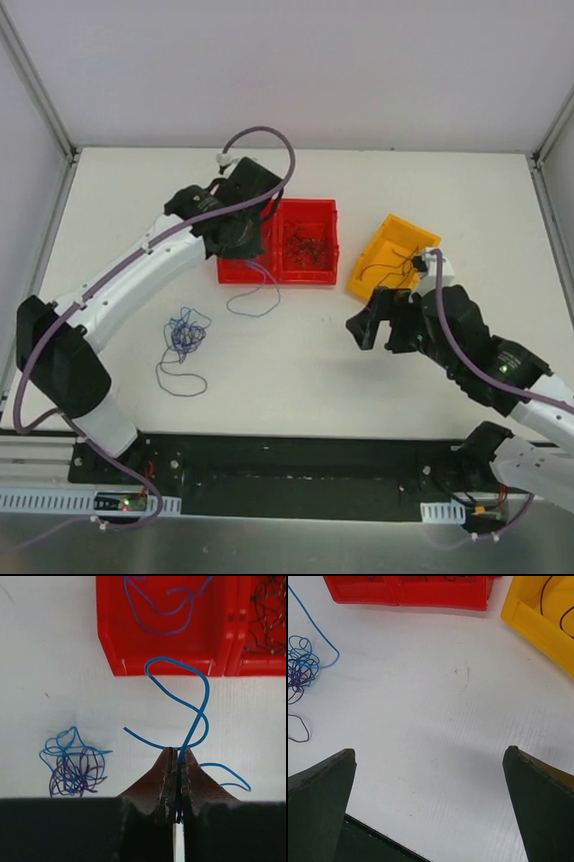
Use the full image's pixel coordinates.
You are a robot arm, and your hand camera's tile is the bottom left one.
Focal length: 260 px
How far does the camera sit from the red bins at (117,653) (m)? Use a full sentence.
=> The red bins at (117,653) appears at a camera distance of 0.263 meters.
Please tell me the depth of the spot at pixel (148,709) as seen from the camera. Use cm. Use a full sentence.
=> The depth of the spot at pixel (148,709) is 32.9 centimeters.
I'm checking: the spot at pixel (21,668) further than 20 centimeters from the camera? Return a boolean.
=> true
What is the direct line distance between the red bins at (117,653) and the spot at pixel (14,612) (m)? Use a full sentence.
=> The distance separating the red bins at (117,653) and the spot at pixel (14,612) is roughly 0.147 meters.
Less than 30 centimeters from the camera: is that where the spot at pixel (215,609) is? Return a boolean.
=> true
